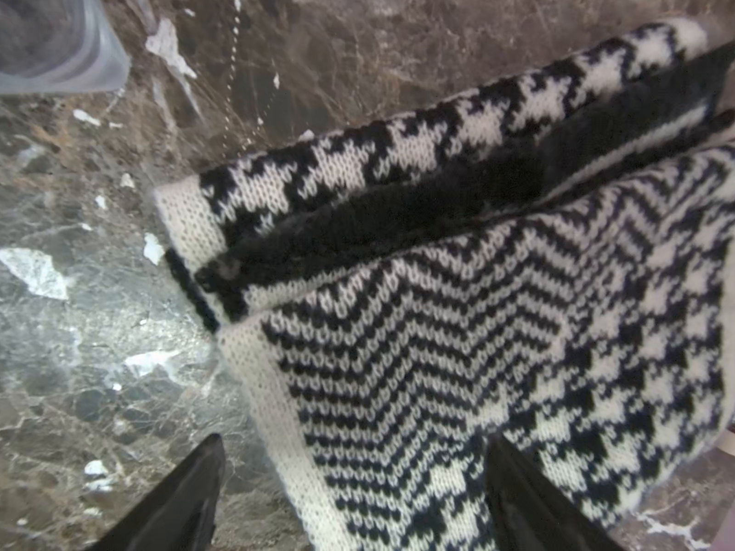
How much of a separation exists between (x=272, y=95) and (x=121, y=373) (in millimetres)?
121

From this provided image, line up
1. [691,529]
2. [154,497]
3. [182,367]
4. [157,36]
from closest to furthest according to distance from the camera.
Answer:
[154,497], [157,36], [182,367], [691,529]

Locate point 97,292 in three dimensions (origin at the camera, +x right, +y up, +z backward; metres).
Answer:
(-0.103, -0.006, -0.113)

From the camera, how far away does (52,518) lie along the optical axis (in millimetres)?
123

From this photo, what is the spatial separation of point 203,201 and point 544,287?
4.70 inches

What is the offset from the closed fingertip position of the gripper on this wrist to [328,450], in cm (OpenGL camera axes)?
(-1.0, -0.8, -1.5)

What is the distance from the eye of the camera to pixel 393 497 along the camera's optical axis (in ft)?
0.397

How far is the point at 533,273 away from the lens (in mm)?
109

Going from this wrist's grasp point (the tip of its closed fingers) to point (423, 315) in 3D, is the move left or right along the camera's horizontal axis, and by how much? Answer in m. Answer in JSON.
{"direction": "right", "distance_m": 0.023}

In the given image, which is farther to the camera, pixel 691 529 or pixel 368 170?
pixel 691 529

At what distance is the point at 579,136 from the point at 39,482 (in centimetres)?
25.0

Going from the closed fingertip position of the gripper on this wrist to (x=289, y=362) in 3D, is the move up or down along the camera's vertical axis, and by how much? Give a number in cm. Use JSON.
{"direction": "up", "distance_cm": 2.6}

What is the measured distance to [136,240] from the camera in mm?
114

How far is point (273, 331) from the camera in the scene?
3.56 inches

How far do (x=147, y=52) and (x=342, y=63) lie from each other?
0.070 metres

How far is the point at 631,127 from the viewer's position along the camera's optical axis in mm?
131

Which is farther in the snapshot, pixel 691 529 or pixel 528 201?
pixel 691 529

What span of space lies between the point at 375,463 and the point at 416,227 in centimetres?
8.4

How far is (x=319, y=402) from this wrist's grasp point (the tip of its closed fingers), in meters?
0.018

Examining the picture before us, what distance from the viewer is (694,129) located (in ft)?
0.479

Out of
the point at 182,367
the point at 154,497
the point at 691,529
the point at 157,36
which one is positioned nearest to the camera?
the point at 154,497

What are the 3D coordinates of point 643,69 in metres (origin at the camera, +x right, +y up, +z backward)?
(0.116, 0.081, -0.136)

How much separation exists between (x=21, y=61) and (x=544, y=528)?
191 millimetres

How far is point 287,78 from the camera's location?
0.119 metres

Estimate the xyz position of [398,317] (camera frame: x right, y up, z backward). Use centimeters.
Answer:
(1.0, -1.3, -10.2)

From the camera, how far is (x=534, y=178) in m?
0.118

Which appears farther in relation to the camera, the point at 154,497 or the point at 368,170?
the point at 368,170
